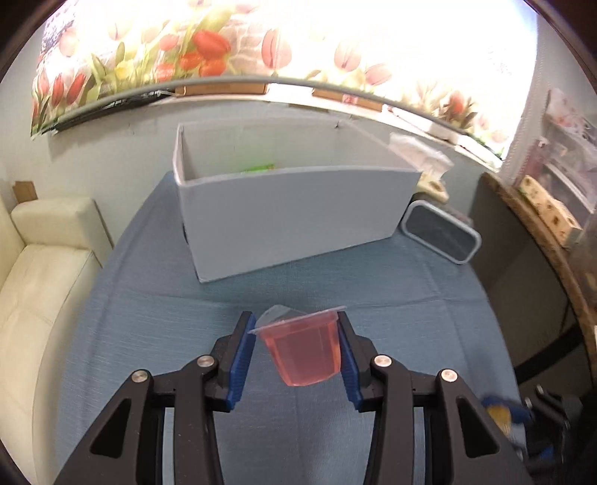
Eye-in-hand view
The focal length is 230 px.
The distance from the camera to the spot at (201, 258) comes out to 204 mm.
The distance from the camera to the blue tablecloth @ (149, 335) comes out to 181 mm.
The distance from the camera to the pale grey open box @ (291, 220) comes out to 219 mm.
The distance from the camera to the pink jelly cup @ (302, 350) comes out to 92 mm.
The distance from the camera to the spot at (281, 282) comes out to 252 mm.
The distance from the camera to the spot at (350, 214) comes out to 253 mm.
Of the spot at (222, 405) and the spot at (323, 206), the shallower in depth is the spot at (222, 405).
